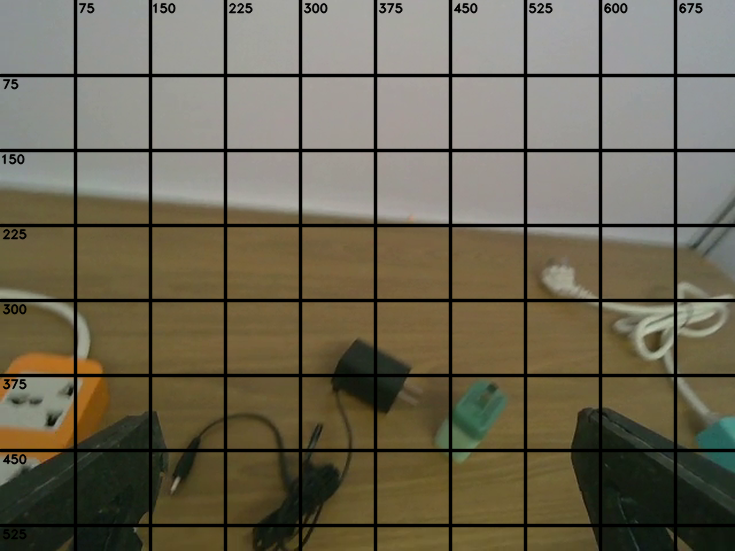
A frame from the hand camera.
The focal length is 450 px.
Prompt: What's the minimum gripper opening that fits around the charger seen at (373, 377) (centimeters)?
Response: 3.9 centimetres

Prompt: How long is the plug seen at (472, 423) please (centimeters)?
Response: 6.2 centimetres

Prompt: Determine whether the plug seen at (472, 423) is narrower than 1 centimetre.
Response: No

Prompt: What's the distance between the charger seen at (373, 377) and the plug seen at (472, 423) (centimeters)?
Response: 7.3 centimetres

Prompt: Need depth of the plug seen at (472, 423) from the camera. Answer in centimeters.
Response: 29.3 centimetres

